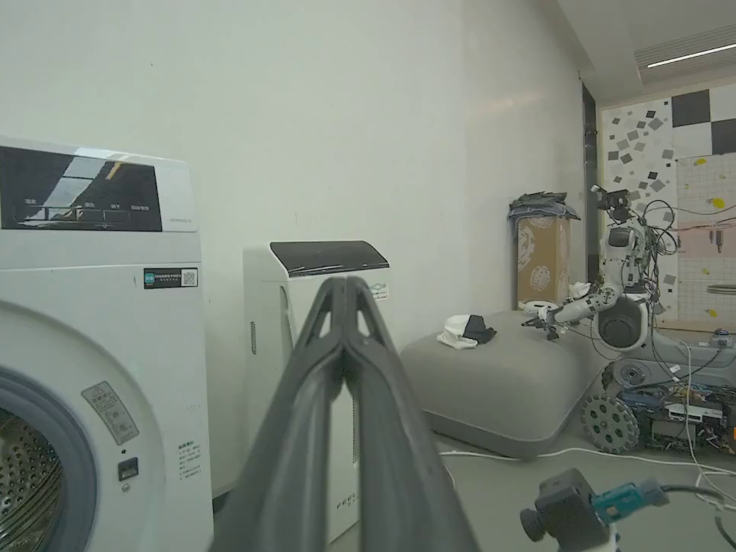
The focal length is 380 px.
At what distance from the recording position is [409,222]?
5.068 feet

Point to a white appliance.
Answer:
(323, 269)

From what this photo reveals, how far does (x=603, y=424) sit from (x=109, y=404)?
1.39 meters

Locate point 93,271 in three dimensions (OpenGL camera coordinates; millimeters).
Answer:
(-297, 4, -383)

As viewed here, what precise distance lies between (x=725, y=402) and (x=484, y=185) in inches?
53.24

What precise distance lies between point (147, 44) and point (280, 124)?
0.38 m

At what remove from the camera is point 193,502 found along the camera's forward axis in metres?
0.47

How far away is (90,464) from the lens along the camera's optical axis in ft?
1.28

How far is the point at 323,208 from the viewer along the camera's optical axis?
120.1 cm

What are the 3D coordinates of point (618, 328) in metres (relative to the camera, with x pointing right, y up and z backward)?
(0.840, -0.178, -1.283)

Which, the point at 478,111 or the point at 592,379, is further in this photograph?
the point at 478,111

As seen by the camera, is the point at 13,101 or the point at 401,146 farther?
the point at 401,146

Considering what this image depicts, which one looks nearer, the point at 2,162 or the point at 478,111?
the point at 2,162

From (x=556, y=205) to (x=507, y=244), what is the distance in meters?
0.37

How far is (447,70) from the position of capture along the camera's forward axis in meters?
1.74

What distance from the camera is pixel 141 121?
793 millimetres

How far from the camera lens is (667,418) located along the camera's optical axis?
3.847ft

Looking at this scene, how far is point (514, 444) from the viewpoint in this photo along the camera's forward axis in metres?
1.19
